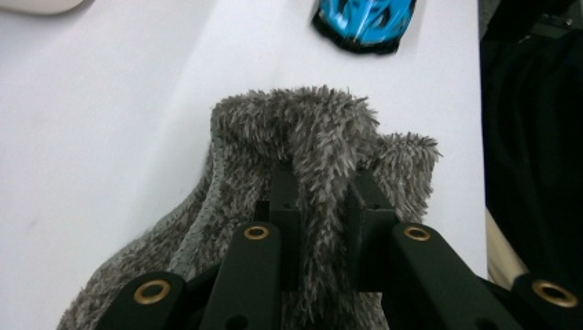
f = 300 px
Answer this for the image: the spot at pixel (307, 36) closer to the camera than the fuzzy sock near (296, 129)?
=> No
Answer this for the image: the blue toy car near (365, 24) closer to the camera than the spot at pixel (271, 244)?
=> No
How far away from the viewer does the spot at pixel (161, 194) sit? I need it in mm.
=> 176 mm
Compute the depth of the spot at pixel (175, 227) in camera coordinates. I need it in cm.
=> 14.3 cm
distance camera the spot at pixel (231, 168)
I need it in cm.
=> 10.0 cm
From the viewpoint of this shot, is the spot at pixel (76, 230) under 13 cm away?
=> No
